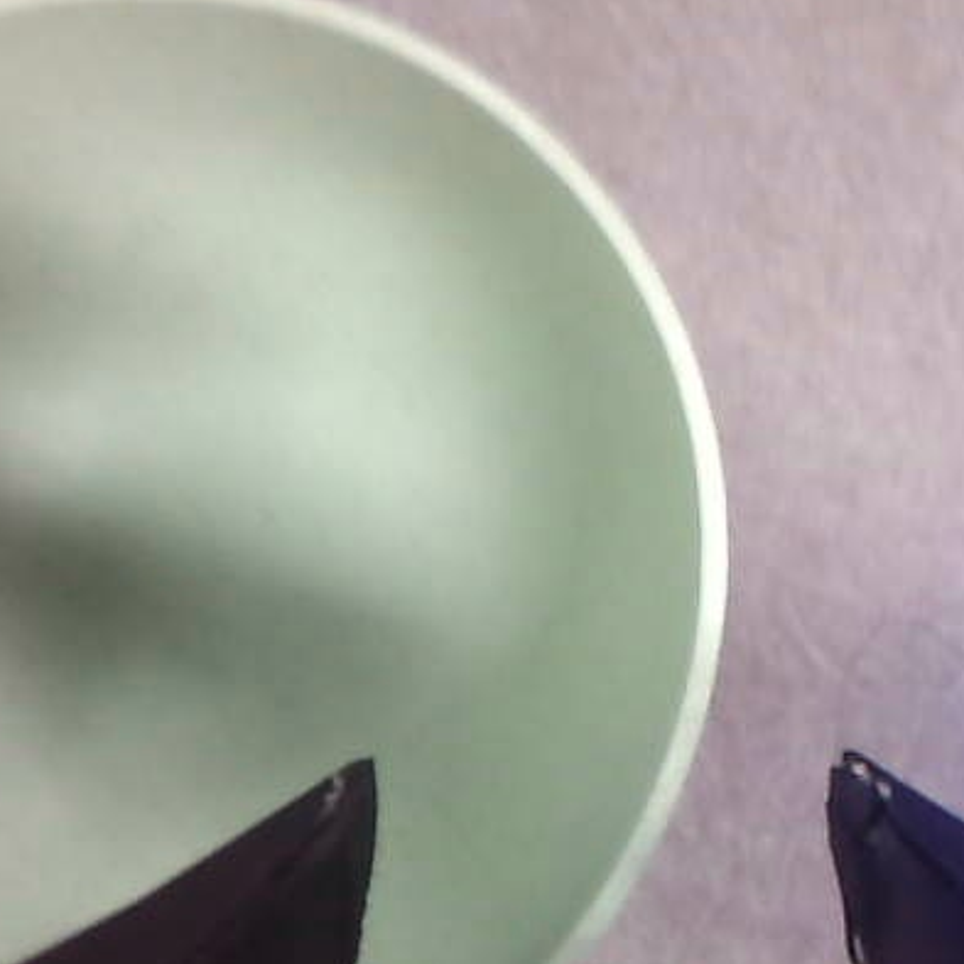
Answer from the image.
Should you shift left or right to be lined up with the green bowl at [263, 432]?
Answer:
Left.
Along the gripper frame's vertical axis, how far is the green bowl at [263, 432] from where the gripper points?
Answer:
19 mm up.
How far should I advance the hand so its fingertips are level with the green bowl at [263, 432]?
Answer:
Approx. 102 mm.
